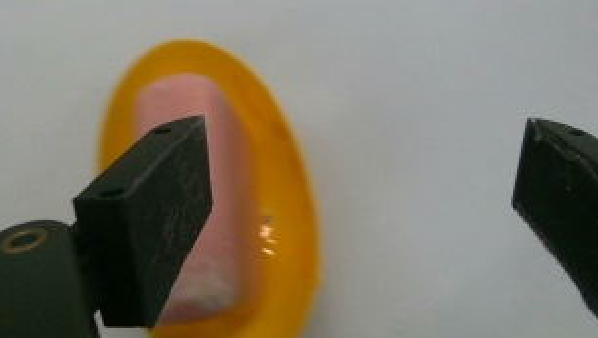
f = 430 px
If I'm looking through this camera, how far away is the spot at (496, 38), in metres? 0.244
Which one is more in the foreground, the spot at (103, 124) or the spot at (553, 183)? spot at (553, 183)
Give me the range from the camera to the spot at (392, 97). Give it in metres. 0.229
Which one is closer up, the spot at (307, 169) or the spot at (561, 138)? spot at (561, 138)
